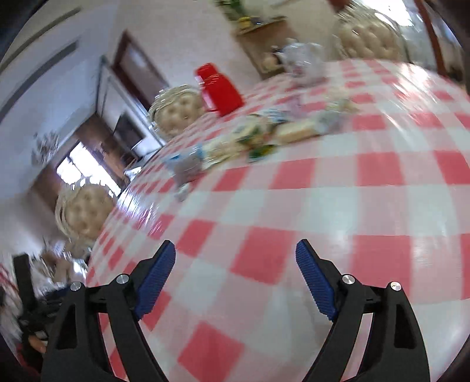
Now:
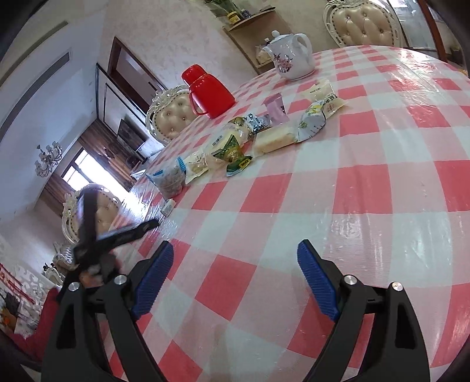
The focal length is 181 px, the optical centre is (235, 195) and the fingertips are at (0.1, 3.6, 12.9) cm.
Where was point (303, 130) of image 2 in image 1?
[323, 124]
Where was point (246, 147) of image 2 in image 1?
[266, 138]
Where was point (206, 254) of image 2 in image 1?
[235, 229]
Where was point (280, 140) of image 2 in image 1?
[303, 131]
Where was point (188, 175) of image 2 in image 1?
[206, 161]
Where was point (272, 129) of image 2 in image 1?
[293, 123]
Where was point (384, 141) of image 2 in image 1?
[393, 136]
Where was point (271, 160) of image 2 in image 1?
[293, 148]
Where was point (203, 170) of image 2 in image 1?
[223, 157]
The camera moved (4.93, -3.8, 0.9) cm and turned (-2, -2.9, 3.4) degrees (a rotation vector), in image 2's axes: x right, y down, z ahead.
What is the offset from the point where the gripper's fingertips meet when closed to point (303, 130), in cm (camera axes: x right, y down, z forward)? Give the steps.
In image 1: (323, 124)
Lens distortion: too large to triangulate
Depth ~ 22.4 cm
Right of the camera ~ 9.2 cm
Down from the camera ~ -8.8 cm
From the fingertips = (right, down, depth) - fingertips = (9.2, -8.8, 22.4) - (0.1, 3.6, 12.9) = (9.1, -12.4, 9.5) cm
Is that point where the fingertips would close? no
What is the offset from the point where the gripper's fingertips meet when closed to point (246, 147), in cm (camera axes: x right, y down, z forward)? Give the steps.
In image 1: (266, 138)
Lens distortion: small
With the camera's turn undone = (266, 138) rotated by (2, 2.9, -3.4) degrees = (272, 128)
Shift in x = 272 - 246 = 26 px
Pixels from centre = 272 - 235 = 37 px
Depth = (focal length * move right - pixels from centre * move ahead) / shift = (181 * 4.93 - 37 * 0.9) / 26 = (892.33 - 33.3) / 26 = 859.03 / 26 = 33.0 cm
Right of the camera = (x - centre x) * depth / focal length = (246 - 235) * 33.0 / 181 = 2.0 cm
Down from the camera = (y - centre y) * depth / focal length = (147 - 195) * 33.0 / 181 = -8.8 cm
From the fingertips = (right, down, depth) - fingertips = (2.0, -8.8, 33.0) - (0.1, 3.6, 12.9) = (1.9, -12.4, 20.1) cm
Is that point where the fingertips would close? no
